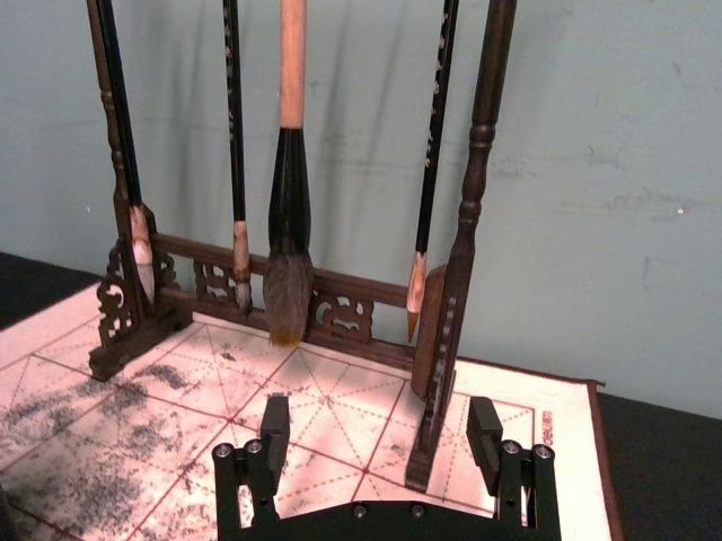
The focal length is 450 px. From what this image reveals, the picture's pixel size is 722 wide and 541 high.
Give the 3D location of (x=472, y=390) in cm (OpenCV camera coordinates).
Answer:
(9.1, 9.6, 35.3)

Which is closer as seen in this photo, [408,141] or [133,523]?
[133,523]

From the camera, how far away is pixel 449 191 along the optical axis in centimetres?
35.6

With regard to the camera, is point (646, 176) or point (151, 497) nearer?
point (151, 497)

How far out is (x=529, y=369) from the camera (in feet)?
1.277

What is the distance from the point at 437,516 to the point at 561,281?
288 mm

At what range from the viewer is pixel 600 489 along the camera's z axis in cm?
26.9

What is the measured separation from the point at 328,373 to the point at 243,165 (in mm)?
182

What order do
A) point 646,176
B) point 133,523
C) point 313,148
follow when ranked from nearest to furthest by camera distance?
point 133,523, point 646,176, point 313,148

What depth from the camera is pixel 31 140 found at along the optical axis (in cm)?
47.3

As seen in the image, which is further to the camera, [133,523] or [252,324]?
[252,324]

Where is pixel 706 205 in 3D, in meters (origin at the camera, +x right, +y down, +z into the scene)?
(0.241, -0.045, 0.304)

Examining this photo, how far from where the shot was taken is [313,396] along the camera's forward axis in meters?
0.339

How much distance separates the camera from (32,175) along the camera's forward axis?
0.491 m

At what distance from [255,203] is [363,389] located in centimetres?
19.8

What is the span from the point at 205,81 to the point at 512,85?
25.5 cm

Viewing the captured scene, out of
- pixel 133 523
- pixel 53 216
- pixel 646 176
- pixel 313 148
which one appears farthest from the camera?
pixel 53 216

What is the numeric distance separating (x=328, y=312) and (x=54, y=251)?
408 mm

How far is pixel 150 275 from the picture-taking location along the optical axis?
1.094ft

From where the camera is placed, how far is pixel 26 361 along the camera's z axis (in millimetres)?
359

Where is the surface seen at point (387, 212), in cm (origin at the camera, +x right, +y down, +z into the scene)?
(2.5, -4.9, 37.8)

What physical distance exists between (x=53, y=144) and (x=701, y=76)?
57.1cm

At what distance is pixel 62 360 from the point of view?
362 mm
